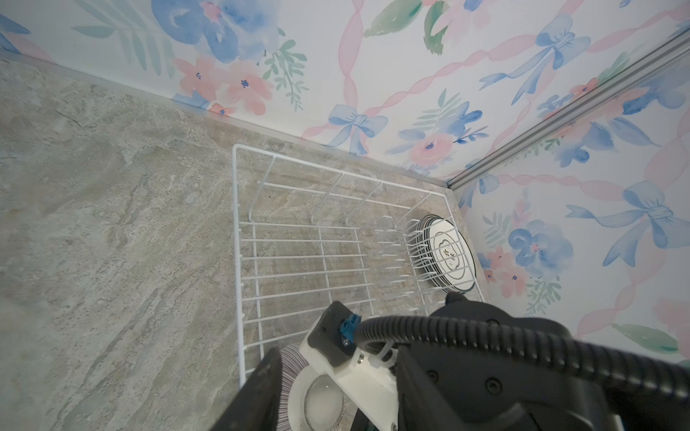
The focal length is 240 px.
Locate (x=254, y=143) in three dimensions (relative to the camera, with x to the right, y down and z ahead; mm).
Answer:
(-154, -132, 439)

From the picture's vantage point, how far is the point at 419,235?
58.7cm

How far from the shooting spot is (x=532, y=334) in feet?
0.262

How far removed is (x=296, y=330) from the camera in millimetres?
354

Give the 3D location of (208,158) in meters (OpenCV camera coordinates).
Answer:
(-0.206, -0.092, 0.378)

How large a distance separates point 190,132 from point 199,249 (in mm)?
179

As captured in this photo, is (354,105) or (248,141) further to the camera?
(354,105)

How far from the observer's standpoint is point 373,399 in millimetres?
167

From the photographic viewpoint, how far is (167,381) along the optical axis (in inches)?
10.05

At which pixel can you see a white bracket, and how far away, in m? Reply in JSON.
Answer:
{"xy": [338, 372], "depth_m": 0.173}

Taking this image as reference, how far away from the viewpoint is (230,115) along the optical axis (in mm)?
449

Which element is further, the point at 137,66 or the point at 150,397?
the point at 137,66

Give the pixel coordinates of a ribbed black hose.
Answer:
(466, 334)

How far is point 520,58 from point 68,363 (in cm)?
79.0

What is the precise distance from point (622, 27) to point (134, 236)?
2.911 ft

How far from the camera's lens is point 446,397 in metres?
0.113

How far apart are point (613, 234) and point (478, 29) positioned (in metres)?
0.558

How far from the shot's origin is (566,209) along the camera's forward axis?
2.113ft

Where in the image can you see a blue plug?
[349,323]

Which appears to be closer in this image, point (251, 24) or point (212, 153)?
point (251, 24)
